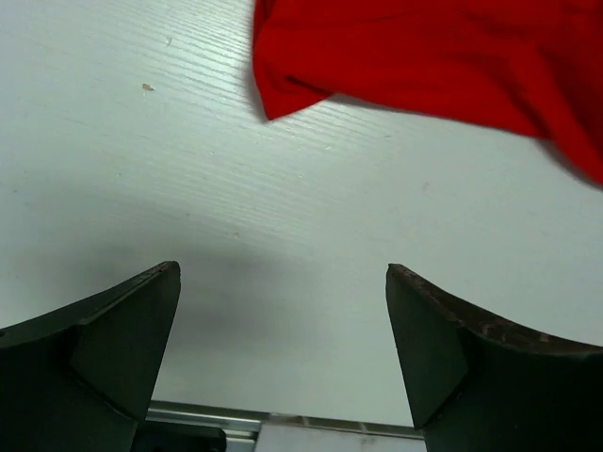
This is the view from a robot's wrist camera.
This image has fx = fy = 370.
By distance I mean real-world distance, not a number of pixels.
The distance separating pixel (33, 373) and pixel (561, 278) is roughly 39 centimeters.
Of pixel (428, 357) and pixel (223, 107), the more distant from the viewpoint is pixel (223, 107).
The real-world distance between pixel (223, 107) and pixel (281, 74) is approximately 4 centimeters.
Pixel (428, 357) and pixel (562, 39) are 28 centimeters apart.
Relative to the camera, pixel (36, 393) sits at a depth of 7 centimeters.
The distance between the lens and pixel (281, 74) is 23 centimeters.
